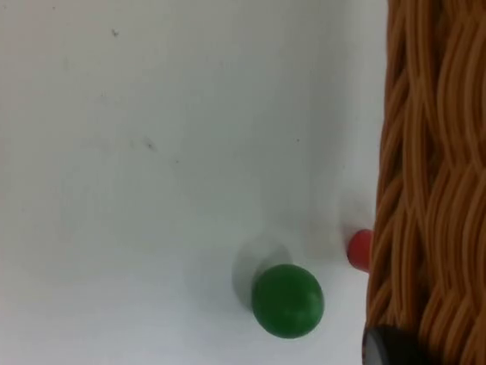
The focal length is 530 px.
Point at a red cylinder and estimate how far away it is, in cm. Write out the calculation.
Position in the image: (359, 253)
Opposite edges: (358, 269), (360, 229)
Apparent size = sqrt((360 - 358)^2 + (269 - 229)^2) = 40 px
True size: about 2.7 cm
Distance = focal length * true size / apparent size = 530 * 2.7 / 40 = 35.8 cm
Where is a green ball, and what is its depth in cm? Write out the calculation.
Position in the image: (288, 296)
Opposite edges: (287, 264), (287, 337)
Apparent size = 337 - 264 = 73 px
True size: about 4.3 cm
Distance = focal length * true size / apparent size = 530 * 4.3 / 73 = 31.2 cm
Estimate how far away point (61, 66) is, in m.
0.265
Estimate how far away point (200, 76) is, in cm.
29.7
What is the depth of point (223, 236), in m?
0.316
